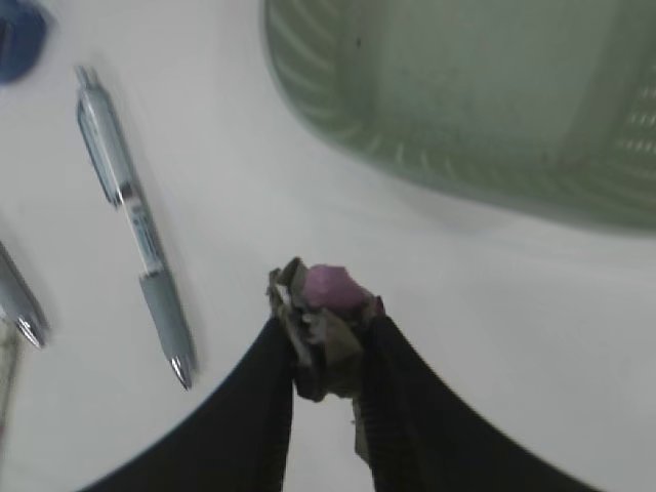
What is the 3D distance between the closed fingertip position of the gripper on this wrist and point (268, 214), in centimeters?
11.8

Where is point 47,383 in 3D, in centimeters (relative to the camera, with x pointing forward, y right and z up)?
(24.9, -13.9, -7.7)

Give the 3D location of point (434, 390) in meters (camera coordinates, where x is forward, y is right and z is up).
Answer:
(0.084, 0.017, -0.027)

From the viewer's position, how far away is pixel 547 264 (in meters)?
0.22

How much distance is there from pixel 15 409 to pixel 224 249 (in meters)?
0.14

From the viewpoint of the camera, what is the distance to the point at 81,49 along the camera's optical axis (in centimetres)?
22.8

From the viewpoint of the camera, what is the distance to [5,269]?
0.783 feet

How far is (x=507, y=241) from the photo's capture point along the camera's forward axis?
224 millimetres

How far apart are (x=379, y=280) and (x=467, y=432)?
15.9 cm

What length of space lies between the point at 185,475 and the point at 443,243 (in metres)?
0.18

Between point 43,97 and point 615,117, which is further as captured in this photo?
point 43,97

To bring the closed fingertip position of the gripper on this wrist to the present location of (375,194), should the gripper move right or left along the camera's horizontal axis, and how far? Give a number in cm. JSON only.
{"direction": "right", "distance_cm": 2.2}

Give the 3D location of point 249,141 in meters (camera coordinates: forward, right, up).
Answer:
(0.228, -0.037, 0.038)

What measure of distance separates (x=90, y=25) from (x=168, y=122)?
0.178 ft

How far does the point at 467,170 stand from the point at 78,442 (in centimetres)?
22.8

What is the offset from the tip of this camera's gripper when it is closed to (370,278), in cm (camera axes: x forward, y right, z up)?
(11.0, 2.0, 0.2)

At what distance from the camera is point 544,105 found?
8.37 inches

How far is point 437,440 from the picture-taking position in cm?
7.0

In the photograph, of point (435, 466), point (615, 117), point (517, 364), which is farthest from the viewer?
point (517, 364)

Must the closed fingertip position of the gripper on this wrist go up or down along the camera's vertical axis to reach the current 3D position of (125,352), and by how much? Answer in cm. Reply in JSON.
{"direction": "down", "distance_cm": 3.5}

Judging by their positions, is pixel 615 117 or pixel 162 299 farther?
pixel 162 299

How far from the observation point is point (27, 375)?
0.25 meters

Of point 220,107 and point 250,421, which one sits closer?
point 250,421

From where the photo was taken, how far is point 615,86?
20.8cm

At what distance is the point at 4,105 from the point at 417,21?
0.19 meters

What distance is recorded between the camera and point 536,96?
21.2 centimetres

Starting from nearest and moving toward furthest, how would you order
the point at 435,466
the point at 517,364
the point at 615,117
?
1. the point at 435,466
2. the point at 615,117
3. the point at 517,364
